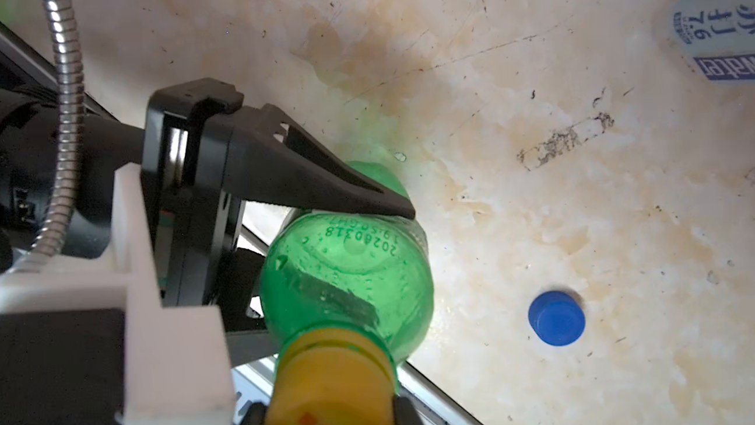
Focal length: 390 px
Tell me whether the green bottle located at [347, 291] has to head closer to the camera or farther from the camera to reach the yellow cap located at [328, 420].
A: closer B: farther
A
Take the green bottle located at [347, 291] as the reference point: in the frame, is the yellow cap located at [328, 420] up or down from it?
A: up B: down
B
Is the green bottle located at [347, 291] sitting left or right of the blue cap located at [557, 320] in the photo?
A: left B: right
A
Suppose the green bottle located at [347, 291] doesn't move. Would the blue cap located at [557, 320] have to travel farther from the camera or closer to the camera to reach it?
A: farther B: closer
B
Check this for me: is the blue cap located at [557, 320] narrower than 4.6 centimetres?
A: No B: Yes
B
